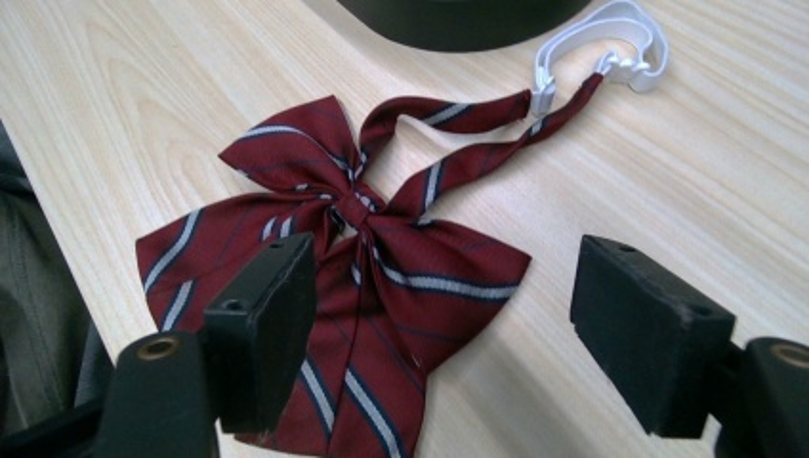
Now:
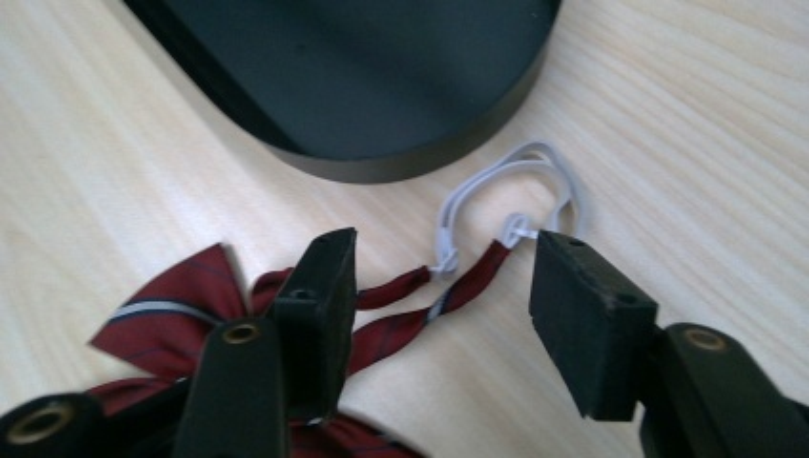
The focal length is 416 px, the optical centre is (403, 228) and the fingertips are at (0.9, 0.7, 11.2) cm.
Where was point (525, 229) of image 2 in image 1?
[616, 57]
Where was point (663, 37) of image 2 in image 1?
out of view
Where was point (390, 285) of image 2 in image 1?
[497, 105]
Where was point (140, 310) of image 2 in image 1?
[266, 132]
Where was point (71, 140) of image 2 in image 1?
[202, 34]
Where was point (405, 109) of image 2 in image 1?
out of view
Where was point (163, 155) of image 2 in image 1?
[282, 40]
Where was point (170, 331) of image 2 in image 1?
[291, 150]
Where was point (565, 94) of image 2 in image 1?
out of view
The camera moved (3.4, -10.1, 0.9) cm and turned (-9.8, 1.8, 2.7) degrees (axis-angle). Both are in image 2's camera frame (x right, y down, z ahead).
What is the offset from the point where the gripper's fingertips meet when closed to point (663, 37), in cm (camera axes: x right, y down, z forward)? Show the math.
In image 1: out of view, so can't triangulate
Depth by eye ≈ 16.8 cm
Right of the camera = (x − centre x) × depth ÷ focal length = (663 − 403) × 16.8 ÷ 416 = 10.5 cm
Down from the camera = (y − centre y) × depth ÷ focal length = (37 − 228) × 16.8 ÷ 416 = -7.7 cm
Offset = (right, down, depth) − fingertips = (10.5, -7.7, 16.8) − (0.9, 0.7, 11.2) = (9.6, -8.4, 5.6) cm
Between the fingers? no
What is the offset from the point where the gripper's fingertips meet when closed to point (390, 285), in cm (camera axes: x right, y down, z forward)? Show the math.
In image 1: (497, 105)
Lens distortion: small
Without the rotation = (497, 105) rotated by (9.8, -1.8, -2.7) degrees = (481, 19)
Disparity in y = 19 − 285 = -266 px
Pixels from centre = 19 − 228 = -209 px
Depth = (focal length × move down − pixels from centre × move ahead) ÷ disparity = (416 × (-10.1) − (-209) × 0.9) ÷ (-266) = (-4201.6 − (-188.1)) ÷ (-266) = -4013.5 ÷ (-266) = 15.1 cm
Right of the camera = (x − centre x) × depth ÷ focal length = (390 − 403) × 15.1 ÷ 416 = -0.5 cm
Down from the camera = (y − centre y) × depth ÷ focal length = (285 − 228) × 15.1 ÷ 416 = 2.1 cm
Offset = (right, down, depth) − fingertips = (-0.5, 2.1, 15.1) − (0.9, 0.7, 11.2) = (-1.4, 1.4, 3.9) cm
Between the fingers? no
